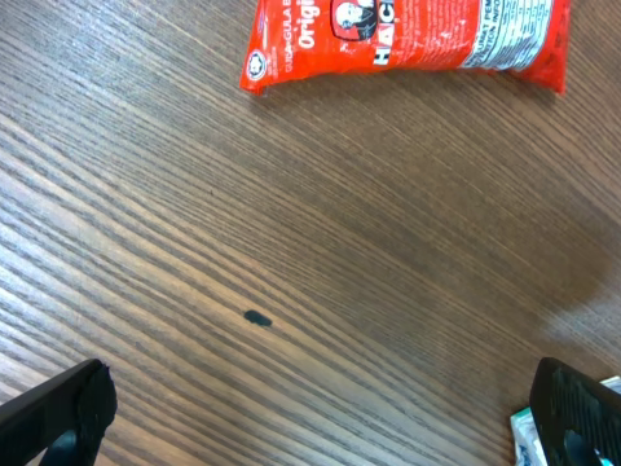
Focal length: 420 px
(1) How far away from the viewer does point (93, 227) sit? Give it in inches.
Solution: About 6.8 inches from the camera.
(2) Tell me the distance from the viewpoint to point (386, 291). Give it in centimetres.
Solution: It's roughly 19.9 centimetres from the lens.
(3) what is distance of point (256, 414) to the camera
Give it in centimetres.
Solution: Depth: 19.7 centimetres.
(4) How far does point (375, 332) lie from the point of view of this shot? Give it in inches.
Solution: I'd estimate 7.9 inches.
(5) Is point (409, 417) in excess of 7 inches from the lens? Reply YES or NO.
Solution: YES
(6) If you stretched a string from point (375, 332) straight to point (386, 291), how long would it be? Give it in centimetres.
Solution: ~2.0 centimetres
